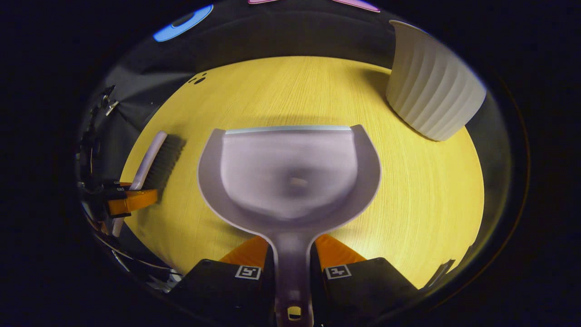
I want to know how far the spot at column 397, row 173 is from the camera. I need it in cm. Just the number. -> 15.5
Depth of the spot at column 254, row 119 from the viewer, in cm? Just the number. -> 22.7
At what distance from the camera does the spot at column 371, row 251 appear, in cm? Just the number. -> 12.0
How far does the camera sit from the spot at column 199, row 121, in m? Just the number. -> 0.254
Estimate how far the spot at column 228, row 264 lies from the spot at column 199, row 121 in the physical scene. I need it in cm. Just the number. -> 30.8
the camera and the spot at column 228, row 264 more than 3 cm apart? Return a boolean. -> true
